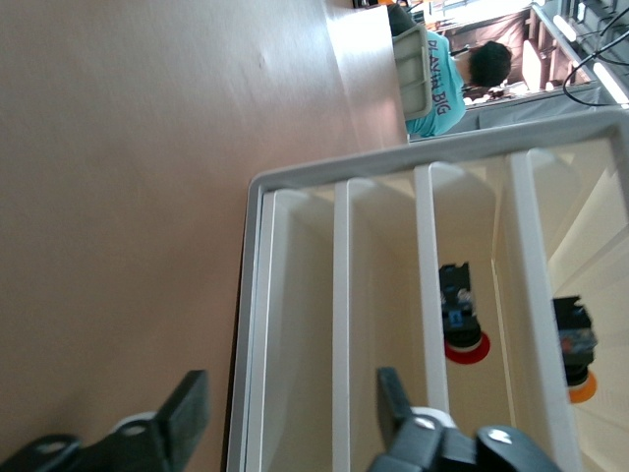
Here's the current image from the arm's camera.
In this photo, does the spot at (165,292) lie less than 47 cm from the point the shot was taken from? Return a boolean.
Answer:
true
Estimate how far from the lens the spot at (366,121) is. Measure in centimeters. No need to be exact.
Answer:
85 cm
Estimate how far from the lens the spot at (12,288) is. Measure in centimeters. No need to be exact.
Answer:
16 cm
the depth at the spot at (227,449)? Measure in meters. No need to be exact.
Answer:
0.28 m
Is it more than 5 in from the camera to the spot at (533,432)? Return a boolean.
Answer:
true
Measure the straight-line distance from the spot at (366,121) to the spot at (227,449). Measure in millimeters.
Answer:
724 mm
